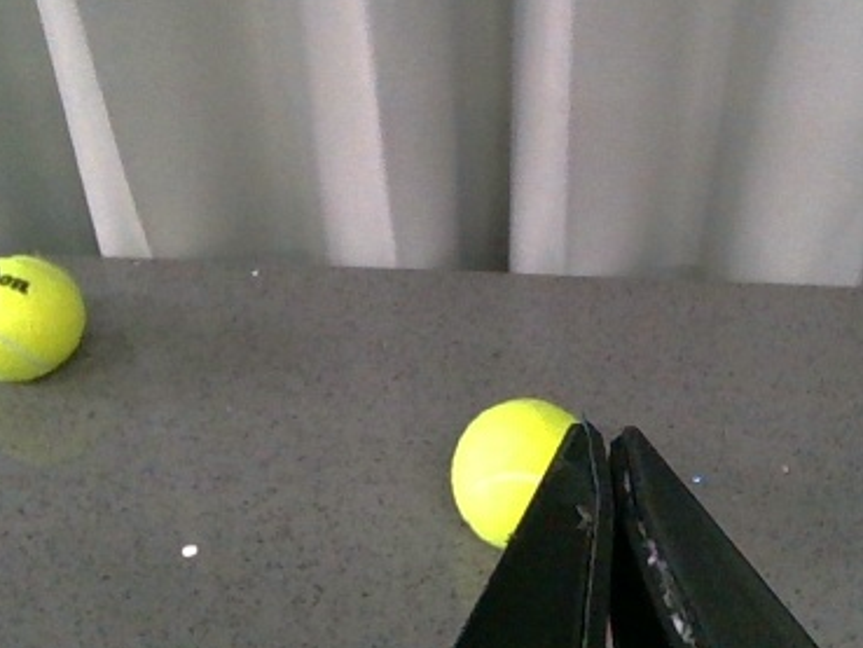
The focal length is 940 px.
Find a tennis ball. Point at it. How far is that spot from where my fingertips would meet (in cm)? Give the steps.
Where the fingertips would meet: pixel (581, 452), depth ≈ 10.0 cm
Tennis ball: pixel (17, 312), depth ≈ 49.5 cm
Ahead = object depth − fingertip depth = 49.5 − 10.0 = 39.5 cm
Right of the fingertips ≈ -27.0 cm
Down from the fingertips ≈ 1.4 cm
Distance = √(ahead² + right² + down²) = √(39.5² + (-27.0)² + 1.4²) = 47.9 cm
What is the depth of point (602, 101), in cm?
55.9
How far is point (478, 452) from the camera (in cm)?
41.2
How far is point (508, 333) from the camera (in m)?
0.578
